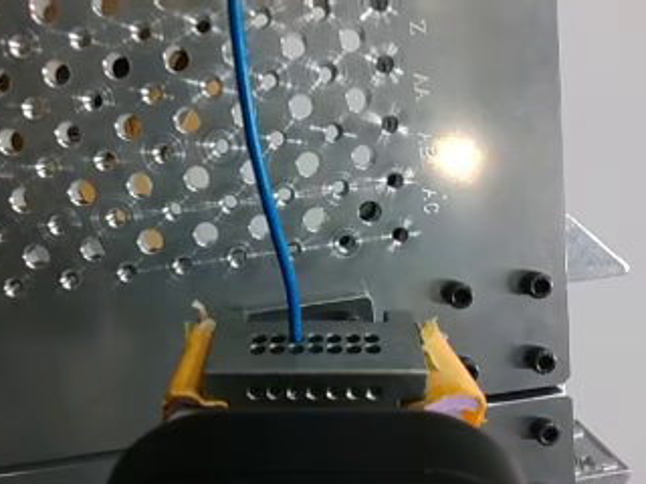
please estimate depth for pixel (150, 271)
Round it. 0.22 meters
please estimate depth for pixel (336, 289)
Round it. 0.23 meters
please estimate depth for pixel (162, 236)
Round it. 0.22 meters
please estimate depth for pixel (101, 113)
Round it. 0.21 meters
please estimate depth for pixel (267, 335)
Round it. 0.12 meters
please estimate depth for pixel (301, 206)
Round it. 0.22 meters
